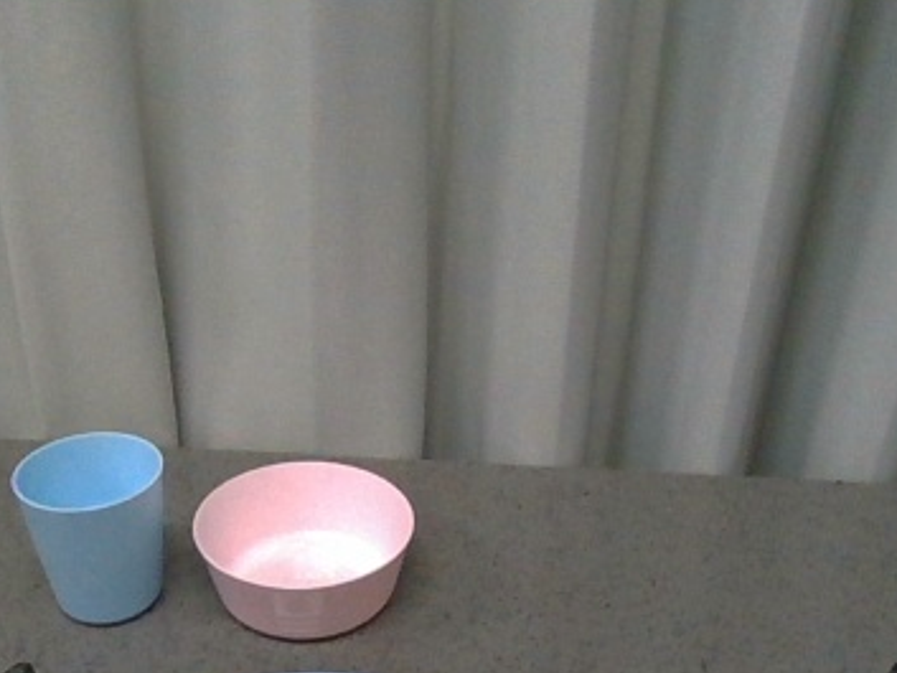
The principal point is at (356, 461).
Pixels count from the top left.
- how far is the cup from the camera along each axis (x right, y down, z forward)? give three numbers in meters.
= (-0.146, 0.008, 0.570)
